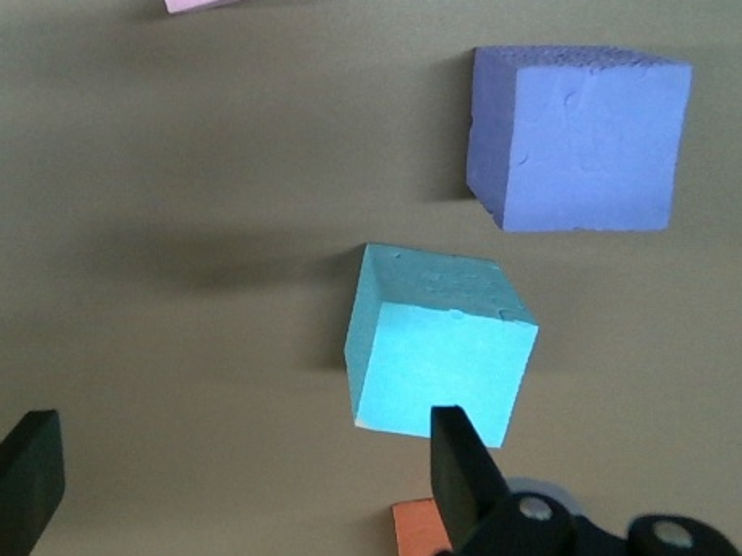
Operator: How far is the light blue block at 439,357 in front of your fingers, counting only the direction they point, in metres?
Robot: roughly 0.077 metres
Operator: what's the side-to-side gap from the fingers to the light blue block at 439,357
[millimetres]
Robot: 70 millimetres to the right
